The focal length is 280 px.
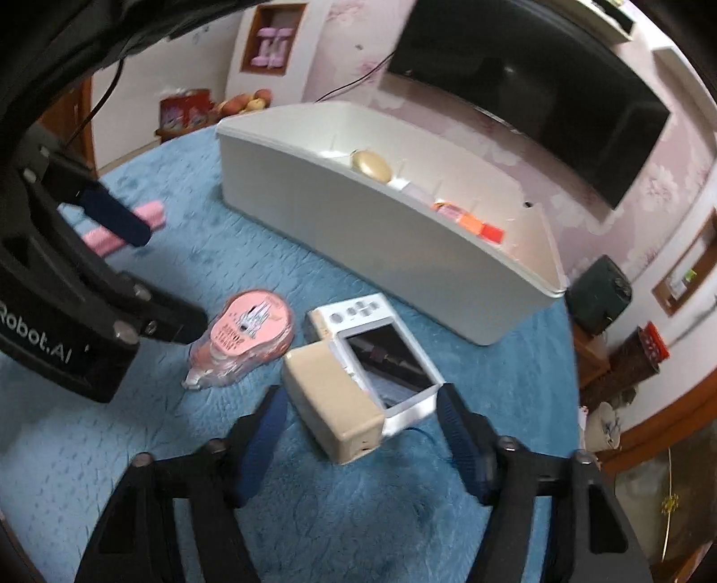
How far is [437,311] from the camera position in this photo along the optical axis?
0.208 meters

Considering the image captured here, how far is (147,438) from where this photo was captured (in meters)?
0.104

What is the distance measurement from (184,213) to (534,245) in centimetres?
34.5

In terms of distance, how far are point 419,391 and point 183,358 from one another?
0.139 meters

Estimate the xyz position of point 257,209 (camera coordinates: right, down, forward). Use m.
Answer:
(-0.091, -0.094, 0.216)

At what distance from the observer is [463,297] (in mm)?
187

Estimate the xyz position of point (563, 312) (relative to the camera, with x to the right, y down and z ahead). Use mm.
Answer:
(268, -6, 298)

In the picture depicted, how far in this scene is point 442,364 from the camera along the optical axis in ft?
0.631

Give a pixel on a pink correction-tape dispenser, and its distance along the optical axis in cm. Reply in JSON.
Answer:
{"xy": [244, 341], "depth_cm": 14.1}

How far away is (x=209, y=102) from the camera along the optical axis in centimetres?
73.5

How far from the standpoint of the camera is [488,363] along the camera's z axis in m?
0.205

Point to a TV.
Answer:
(529, 94)

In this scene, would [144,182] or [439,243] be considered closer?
[439,243]

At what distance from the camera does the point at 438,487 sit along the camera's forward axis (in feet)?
0.447

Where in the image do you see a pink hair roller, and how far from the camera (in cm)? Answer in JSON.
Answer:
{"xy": [152, 215], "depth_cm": 17.4}

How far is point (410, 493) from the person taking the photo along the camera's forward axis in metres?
0.131

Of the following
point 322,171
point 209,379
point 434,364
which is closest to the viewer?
point 209,379

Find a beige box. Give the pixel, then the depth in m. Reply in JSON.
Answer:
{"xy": [334, 406], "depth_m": 0.109}

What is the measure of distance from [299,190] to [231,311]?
0.101 meters

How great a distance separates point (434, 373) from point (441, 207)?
125 mm

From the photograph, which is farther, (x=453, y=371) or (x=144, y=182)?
(x=144, y=182)
